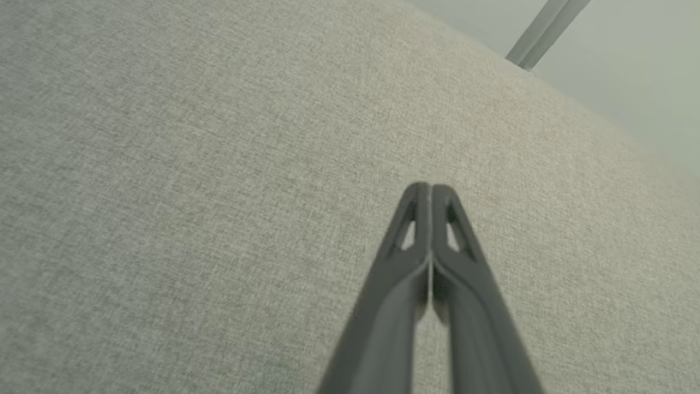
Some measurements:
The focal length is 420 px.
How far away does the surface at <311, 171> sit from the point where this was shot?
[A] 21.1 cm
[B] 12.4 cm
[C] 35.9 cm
A
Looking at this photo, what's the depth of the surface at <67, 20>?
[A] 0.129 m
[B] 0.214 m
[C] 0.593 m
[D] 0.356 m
B
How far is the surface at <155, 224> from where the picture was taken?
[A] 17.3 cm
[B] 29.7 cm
A
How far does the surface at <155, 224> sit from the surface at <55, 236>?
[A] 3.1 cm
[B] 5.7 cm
A
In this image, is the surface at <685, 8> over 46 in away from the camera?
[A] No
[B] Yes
A
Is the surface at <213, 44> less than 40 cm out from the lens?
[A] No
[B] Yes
B
